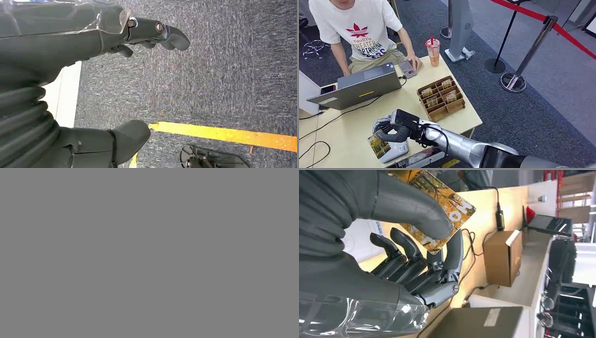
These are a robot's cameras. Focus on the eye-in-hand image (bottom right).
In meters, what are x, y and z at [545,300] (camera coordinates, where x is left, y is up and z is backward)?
(-0.348, -0.160, -0.534)

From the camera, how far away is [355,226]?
25.2cm

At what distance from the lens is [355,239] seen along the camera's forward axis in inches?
10.03

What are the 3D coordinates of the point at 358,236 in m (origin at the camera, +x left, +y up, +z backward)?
(0.154, 0.032, -0.258)

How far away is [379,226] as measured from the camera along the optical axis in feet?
0.934

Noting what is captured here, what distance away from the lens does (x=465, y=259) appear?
1.933ft

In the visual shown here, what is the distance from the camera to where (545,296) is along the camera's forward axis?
0.539m

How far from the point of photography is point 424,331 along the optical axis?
438 millimetres

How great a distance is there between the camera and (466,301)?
2.031 feet

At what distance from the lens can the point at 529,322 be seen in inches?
18.25

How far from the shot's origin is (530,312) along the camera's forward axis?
454 millimetres
